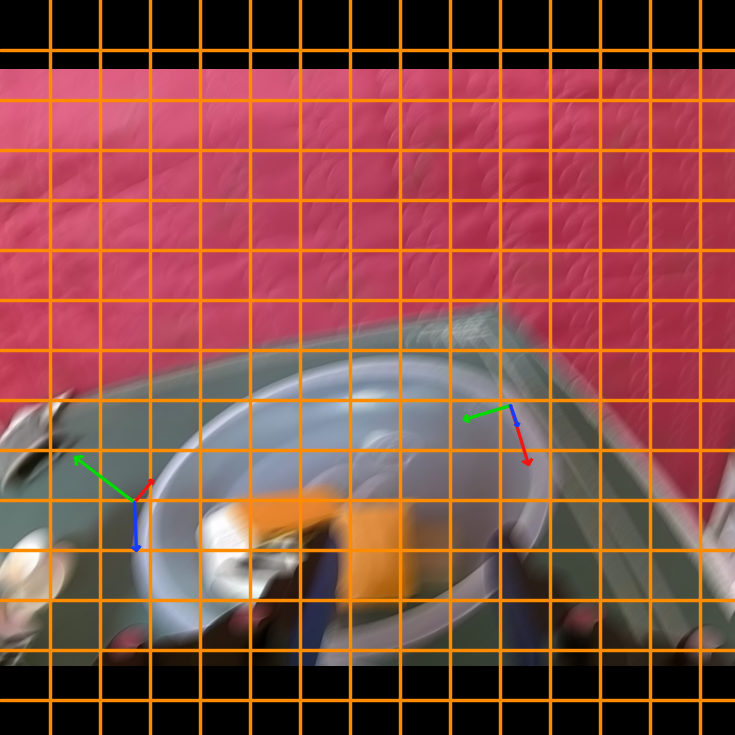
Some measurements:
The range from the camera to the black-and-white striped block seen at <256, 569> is six inches.
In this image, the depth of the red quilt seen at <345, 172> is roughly seventeen inches.
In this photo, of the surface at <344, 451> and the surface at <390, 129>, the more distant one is the surface at <390, 129>.
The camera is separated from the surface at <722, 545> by twenty-three inches.
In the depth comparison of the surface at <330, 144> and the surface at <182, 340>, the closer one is the surface at <330, 144>.
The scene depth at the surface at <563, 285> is nineteen inches.
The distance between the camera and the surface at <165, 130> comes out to sixteen inches.
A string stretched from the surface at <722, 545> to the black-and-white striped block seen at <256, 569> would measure thirty-eight inches.
